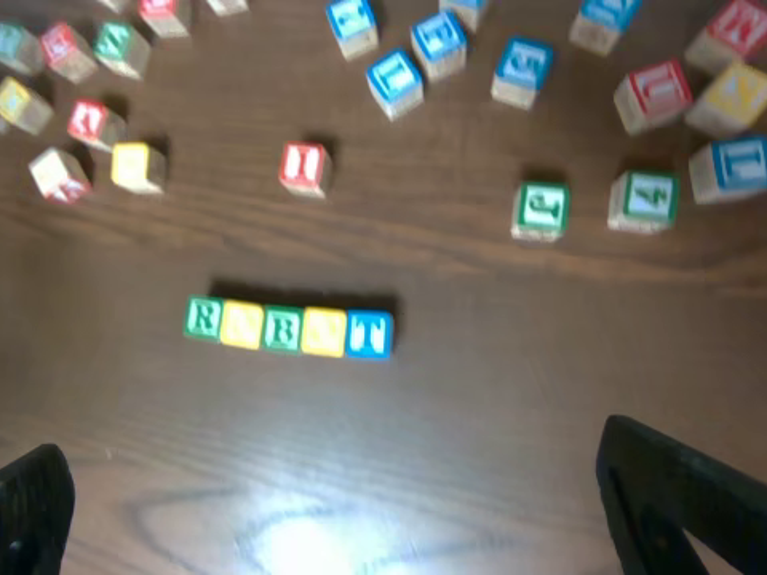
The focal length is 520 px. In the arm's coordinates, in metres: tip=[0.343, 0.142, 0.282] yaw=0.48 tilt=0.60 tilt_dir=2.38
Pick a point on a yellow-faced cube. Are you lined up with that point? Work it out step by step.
Yellow-faced cube: at (325, 333)
Going straight down, the gripper lands at: (408, 387)
Error right in the image ≈ -0.055 m
Error up in the image ≈ 0.039 m
Image right, in the arm's axes = (cos(yaw), sin(yaw)) = (cos(0.48), sin(0.48)) = (0.887, 0.462)
Image up, in the arm's axes = (-sin(yaw), cos(yaw)) = (-0.462, 0.887)
Move = error right × image right + error up × image up = -0.055 × (0.887, 0.462) + 0.039 × (-0.462, 0.887) = (-0.067, 0.009) m
Goal = tip + move = (0.343, 0.142) + (-0.067, 0.009) = (0.276, 0.151) m
Distance to move = √((-0.067)² + 0.009²) = 0.068 m
Lined up (within 0.02 m)? 0.068 ≥ 0.02, so no
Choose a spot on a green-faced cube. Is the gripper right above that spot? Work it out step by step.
Green-faced cube: at (540, 200)
Going straight down, the gripper lands at: (408, 387)
Error right in the image ≈ 0.091 m
Error up in the image ≈ 0.124 m
Image right, in the arm's axes = (cos(yaw), sin(yaw)) = (cos(0.48), sin(0.48)) = (0.887, 0.462)
Image up, in the arm's axes = (-sin(yaw), cos(yaw)) = (-0.462, 0.887)
Move = error right × image right + error up × image up = 0.091 × (0.887, 0.462) + 0.124 × (-0.462, 0.887) = (0.023, 0.152) m
Goal = tip + move = (0.343, 0.142) + (0.023, 0.152) = (0.366, 0.294) m
Distance to move = √(0.023² + 0.152²) = 0.154 m
Lined up (within 0.02 m)? 0.154 ≥ 0.02, so no
